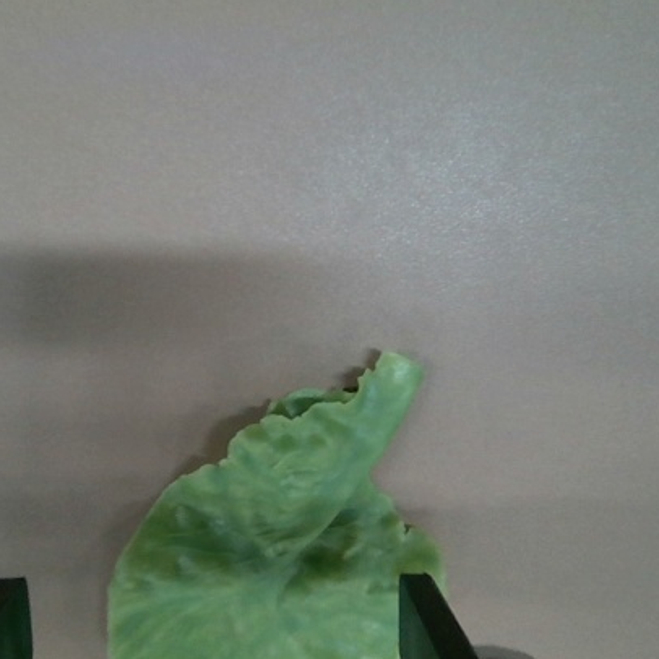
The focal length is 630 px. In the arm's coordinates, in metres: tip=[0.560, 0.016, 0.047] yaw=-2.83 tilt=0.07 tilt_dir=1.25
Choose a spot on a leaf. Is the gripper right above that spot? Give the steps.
Leaf: at (270, 590)
Spot straight below the gripper: (228, 518)
Gap right in the picture ≈ 0.014 m
Gap up in the picture ≈ -0.026 m
Picture right, in the arm's axes = (cos(yaw), sin(yaw)) = (cos(-2.83), sin(-2.83)) = (-0.952, -0.307)
Picture up, in the arm's axes = (-sin(yaw), cos(yaw)) = (0.307, -0.952)
Move = gap right × picture right + gap up × picture up = 0.014 × (-0.952, -0.307) + (-0.026) × (0.307, -0.952) = (-0.021, 0.020) m
Goal = tip + move = (0.560, 0.016) + (-0.021, 0.020) = (0.539, 0.036) m
Distance to move = √((-0.021)² + 0.020²) = 0.029 m
Lined up (within 0.02 m)? 0.029 ≥ 0.02, so no
